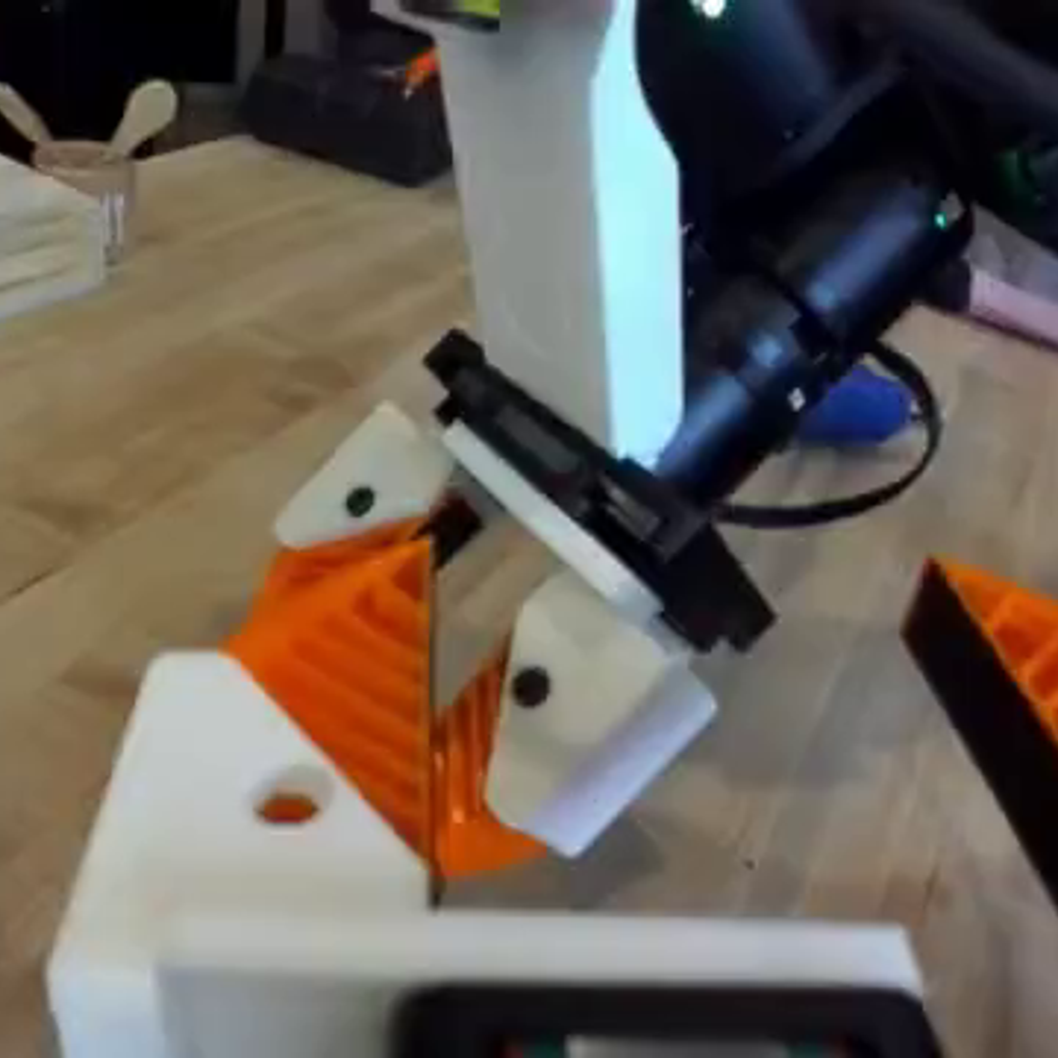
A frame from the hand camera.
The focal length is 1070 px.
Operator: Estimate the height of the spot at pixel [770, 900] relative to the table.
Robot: Its height is 0.0 cm.
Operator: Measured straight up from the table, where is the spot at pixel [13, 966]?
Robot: It's 0.0 cm up.
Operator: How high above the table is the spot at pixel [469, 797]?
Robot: Its height is 8.6 cm.
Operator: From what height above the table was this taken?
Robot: It's 28.7 cm up.
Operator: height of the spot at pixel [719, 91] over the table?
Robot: Its height is 23.4 cm.
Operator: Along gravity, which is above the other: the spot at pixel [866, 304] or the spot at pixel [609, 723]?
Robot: It's the spot at pixel [866, 304].
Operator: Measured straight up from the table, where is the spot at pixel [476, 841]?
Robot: Its height is 8.0 cm.
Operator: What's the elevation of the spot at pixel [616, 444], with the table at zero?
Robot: It's 16.3 cm up.
